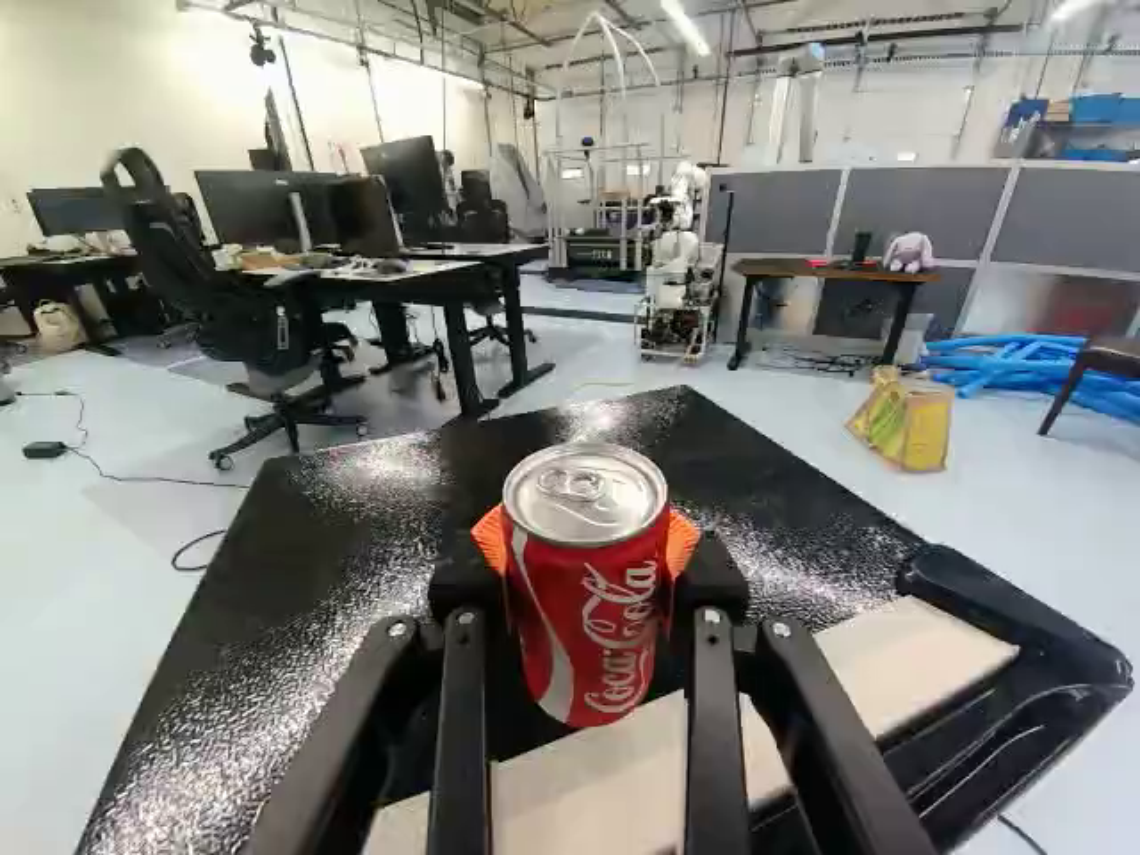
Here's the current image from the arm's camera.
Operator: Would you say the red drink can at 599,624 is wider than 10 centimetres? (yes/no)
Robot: No
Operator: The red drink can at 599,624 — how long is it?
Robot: around 110 millimetres
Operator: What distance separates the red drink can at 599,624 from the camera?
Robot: I'd say 134 millimetres.
